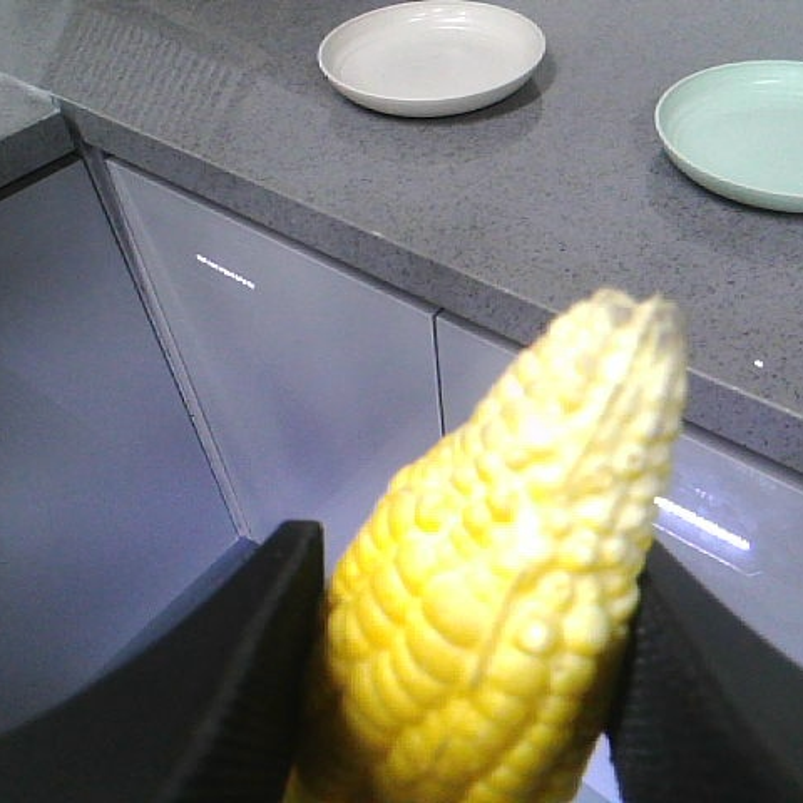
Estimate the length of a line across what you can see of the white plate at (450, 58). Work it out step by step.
True size ~ 20.2 cm
Edge pixels: (318, 58), (541, 58)
Apparent size = 541 - 318 = 223 px
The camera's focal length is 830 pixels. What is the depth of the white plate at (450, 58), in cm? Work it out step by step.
Distance = focal length * true size / apparent size = 830 * 20.2 / 223 = 75.2 cm
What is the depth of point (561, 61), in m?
0.783
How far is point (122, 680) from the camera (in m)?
0.077
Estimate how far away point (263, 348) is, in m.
0.894
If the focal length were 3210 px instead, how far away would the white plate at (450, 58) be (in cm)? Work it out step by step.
Distance = focal length * true size / apparent size = 3210 * 20.2 / 223 = 290.8 cm
